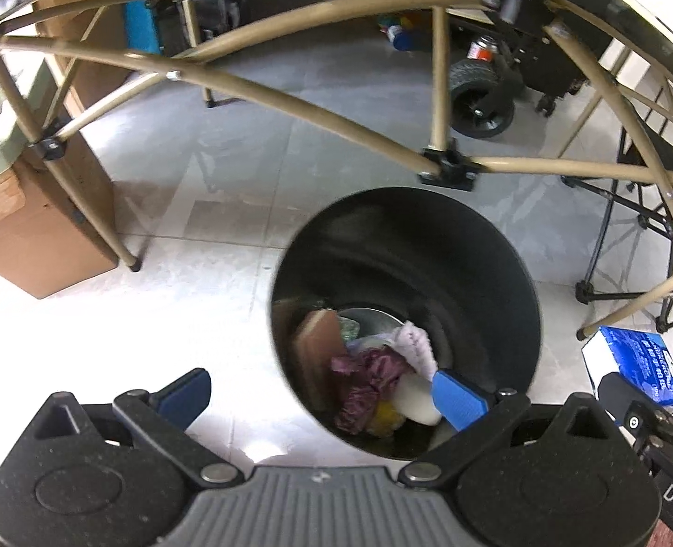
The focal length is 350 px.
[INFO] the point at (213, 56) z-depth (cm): 18
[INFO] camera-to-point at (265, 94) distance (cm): 20
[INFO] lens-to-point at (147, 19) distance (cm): 61
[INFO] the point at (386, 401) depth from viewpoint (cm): 36
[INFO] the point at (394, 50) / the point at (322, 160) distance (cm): 52
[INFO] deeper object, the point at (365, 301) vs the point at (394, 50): point at (394, 50)
